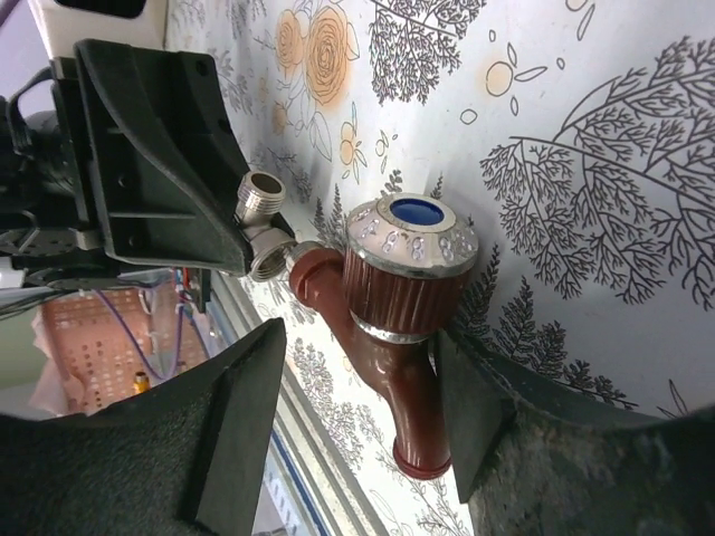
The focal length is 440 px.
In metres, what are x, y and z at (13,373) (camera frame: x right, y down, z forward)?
(-1.669, 0.482, 2.075)

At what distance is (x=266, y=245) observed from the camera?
18.8 cm

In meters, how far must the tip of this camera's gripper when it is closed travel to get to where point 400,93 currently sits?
0.083

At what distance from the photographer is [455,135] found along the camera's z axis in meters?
0.134

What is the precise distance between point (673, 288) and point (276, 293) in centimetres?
22.3

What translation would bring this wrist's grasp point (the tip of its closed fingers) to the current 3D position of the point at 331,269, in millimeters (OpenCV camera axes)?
(-11, -20, 22)

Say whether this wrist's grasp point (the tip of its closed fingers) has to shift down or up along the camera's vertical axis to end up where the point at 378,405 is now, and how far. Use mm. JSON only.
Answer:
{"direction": "down", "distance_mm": 41}

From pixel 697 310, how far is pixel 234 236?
0.160 metres

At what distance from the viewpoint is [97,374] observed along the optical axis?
836 mm

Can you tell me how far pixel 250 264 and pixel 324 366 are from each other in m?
0.077

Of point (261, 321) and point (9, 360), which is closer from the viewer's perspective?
point (261, 321)

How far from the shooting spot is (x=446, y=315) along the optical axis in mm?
132

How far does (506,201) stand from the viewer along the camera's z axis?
0.122 meters

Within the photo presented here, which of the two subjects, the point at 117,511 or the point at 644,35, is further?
the point at 644,35

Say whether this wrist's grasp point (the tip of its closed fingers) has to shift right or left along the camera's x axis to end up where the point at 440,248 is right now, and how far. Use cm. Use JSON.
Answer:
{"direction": "right", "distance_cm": 2.2}

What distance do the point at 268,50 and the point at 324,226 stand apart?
105 mm

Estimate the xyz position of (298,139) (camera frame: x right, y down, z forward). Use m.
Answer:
(-0.032, -0.068, 0.221)

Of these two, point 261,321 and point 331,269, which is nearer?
point 331,269

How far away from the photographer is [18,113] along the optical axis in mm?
238

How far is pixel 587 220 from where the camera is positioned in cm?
10.3

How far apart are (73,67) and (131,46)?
28 mm

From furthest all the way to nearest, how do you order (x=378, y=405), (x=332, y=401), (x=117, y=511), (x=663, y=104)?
(x=332, y=401) → (x=378, y=405) → (x=663, y=104) → (x=117, y=511)

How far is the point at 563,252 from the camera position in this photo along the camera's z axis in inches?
4.31

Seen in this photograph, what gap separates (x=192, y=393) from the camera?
3.25 inches

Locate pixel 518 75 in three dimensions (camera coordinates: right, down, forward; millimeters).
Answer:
(41, -51, 112)

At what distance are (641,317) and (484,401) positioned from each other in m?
0.041

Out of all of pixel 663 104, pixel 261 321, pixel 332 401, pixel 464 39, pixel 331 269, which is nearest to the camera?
pixel 663 104
